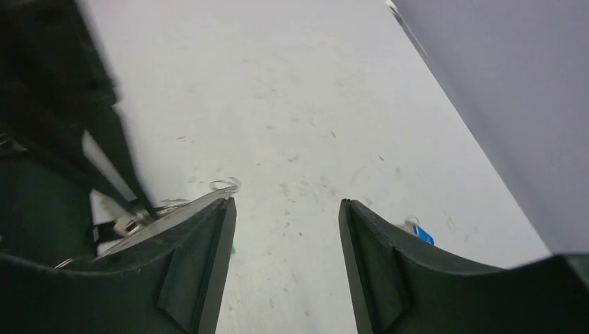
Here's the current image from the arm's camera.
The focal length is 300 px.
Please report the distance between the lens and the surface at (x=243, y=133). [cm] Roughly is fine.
44 centimeters

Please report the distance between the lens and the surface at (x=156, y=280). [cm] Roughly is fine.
6 centimeters

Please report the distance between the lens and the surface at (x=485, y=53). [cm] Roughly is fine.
63 centimeters

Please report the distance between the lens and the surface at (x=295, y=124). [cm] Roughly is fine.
48 centimeters

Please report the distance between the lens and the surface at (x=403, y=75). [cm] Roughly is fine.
66 centimeters

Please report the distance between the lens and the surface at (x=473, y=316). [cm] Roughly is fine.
5 centimeters

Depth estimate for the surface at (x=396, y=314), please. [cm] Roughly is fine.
7 centimeters

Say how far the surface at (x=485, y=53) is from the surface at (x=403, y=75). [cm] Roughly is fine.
17 centimeters

